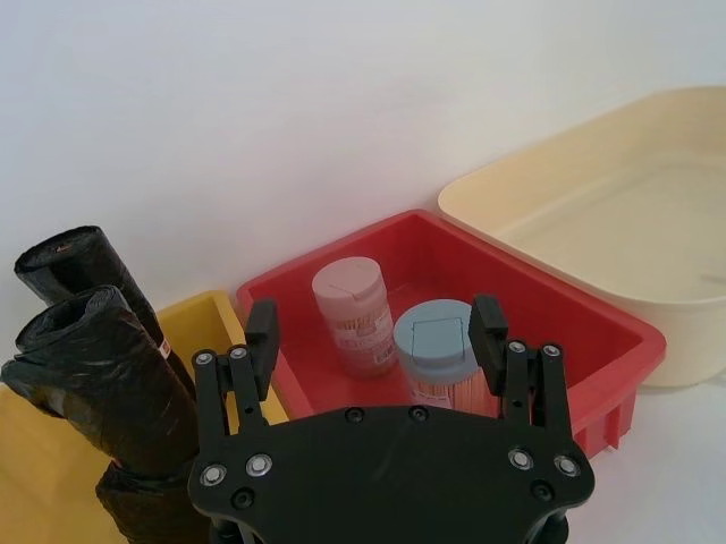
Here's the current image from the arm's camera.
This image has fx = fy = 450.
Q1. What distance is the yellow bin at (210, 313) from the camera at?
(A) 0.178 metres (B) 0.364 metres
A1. B

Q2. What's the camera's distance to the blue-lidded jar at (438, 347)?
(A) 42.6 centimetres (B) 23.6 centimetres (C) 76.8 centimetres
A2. B

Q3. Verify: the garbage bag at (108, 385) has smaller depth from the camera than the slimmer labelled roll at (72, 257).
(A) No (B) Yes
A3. B

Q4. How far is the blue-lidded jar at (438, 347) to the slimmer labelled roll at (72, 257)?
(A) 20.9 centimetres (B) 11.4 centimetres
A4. A

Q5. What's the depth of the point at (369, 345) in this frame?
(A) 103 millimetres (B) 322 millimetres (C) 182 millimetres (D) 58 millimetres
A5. B

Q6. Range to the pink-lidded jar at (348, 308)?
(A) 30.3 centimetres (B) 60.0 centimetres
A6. A

